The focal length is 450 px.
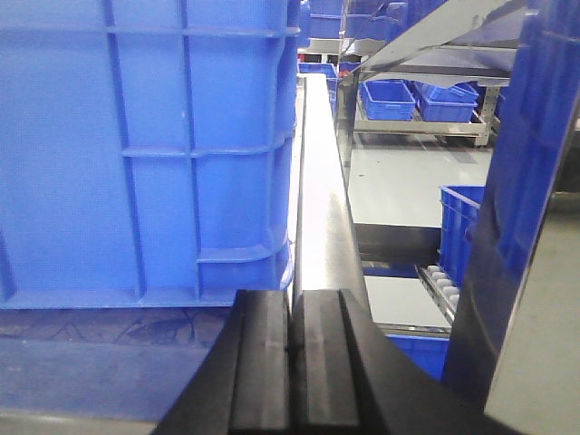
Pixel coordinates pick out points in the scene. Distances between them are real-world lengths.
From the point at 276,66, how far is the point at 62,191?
113 millimetres

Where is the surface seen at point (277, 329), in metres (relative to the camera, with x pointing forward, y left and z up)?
(0.100, 0.003, -0.028)

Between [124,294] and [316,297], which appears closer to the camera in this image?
[316,297]

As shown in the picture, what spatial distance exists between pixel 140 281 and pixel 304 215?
12.3 centimetres

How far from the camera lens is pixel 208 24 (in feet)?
0.498

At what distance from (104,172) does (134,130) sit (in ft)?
0.081

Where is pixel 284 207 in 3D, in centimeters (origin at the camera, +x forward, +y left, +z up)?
(19.7, 0.2, -0.3)

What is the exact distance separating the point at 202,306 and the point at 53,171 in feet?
0.327

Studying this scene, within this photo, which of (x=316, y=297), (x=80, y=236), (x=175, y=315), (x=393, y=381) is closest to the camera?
(x=393, y=381)

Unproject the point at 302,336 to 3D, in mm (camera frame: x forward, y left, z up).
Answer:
(96, -3, -29)

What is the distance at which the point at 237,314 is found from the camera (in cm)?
10.3

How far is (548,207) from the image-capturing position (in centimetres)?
17.3

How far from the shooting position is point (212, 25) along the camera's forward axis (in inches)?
6.02

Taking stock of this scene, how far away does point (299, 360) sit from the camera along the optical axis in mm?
88

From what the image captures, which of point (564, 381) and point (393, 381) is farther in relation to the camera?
point (564, 381)

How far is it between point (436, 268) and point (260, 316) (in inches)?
31.92

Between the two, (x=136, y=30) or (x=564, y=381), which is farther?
(x=564, y=381)

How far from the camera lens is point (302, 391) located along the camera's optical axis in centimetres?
7.5

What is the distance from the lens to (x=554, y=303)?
0.189 m

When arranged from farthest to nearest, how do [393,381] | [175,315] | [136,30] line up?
1. [175,315]
2. [136,30]
3. [393,381]

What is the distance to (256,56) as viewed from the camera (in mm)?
189

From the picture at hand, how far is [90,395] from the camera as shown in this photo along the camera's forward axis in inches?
7.95

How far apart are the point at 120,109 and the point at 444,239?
733 mm
